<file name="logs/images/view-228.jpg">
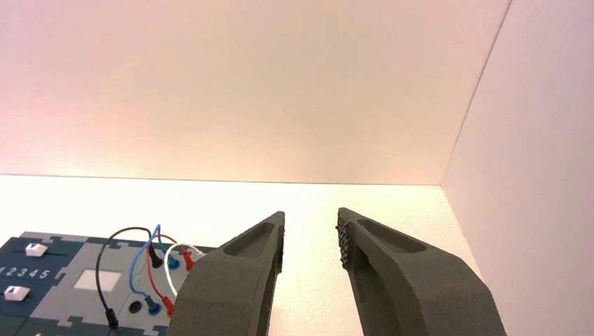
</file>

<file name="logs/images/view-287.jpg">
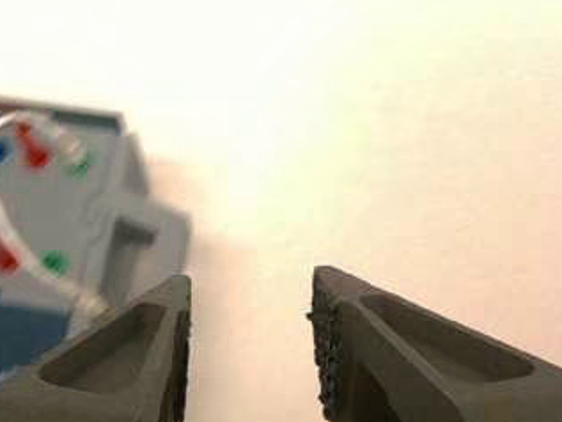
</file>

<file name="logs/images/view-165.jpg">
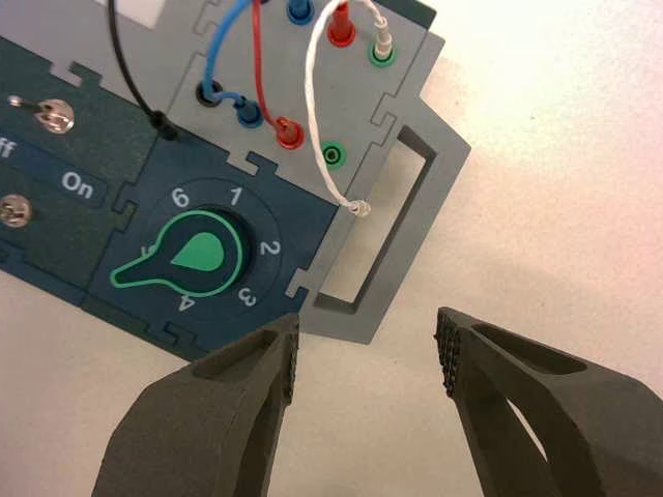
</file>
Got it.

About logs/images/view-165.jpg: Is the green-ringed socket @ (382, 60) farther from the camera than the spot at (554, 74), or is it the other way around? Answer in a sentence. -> The spot at (554, 74) lies farther out.
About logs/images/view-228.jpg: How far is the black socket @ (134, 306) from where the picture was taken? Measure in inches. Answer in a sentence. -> The black socket @ (134, 306) sits about 13.2 in away.
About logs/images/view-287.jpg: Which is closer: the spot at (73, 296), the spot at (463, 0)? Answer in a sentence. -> That's the spot at (73, 296).
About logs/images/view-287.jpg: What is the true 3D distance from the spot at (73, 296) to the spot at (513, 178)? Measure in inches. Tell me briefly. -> About 11.1 in, straight-line.
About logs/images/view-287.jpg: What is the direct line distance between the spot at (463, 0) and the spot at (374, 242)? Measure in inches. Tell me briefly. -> Looks like 7.5 in.
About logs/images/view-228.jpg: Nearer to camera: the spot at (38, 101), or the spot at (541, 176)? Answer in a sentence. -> The spot at (541, 176) is nearer.
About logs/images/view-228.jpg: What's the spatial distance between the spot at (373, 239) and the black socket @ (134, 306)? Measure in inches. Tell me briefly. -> About 13.5 in, straight-line.
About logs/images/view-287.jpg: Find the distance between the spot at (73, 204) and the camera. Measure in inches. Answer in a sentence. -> I'd say 14.9 in.
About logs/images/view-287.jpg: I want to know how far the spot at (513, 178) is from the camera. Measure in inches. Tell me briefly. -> Depth: 19.1 in.
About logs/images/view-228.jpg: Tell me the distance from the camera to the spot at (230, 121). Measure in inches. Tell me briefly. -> 20.8 in, roughly.
